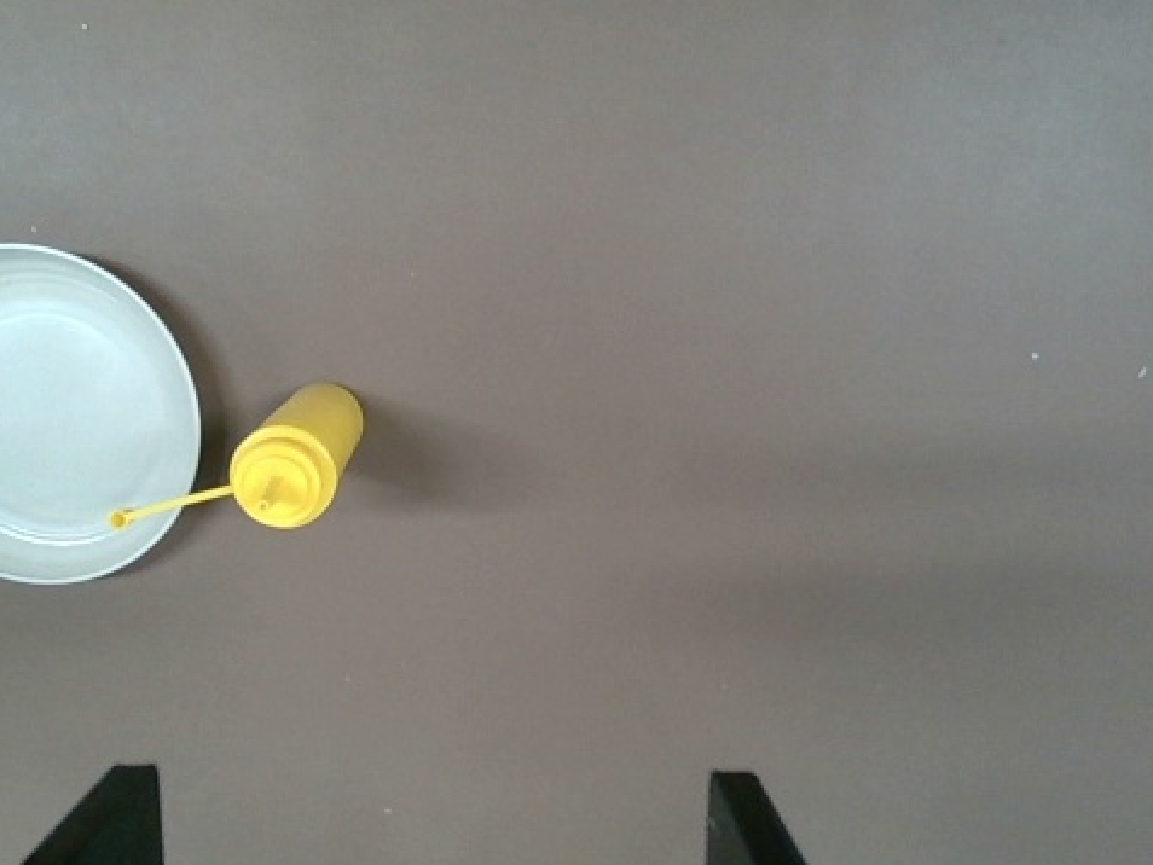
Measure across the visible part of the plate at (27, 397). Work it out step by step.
Real size: about 19.7 cm
Edges: (29, 245), (29, 581)
Apparent size = 581 - 245 = 336 px
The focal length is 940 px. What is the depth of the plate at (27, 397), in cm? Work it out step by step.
Distance = focal length * real size / apparent size = 940 * 19.7 / 336 = 55.1 cm
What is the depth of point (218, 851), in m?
0.619
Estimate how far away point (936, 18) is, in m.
0.501
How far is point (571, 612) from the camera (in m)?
0.576
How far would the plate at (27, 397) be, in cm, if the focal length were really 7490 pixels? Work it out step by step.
Distance = focal length * real size / apparent size = 7490 * 19.7 / 336 = 439.1 cm
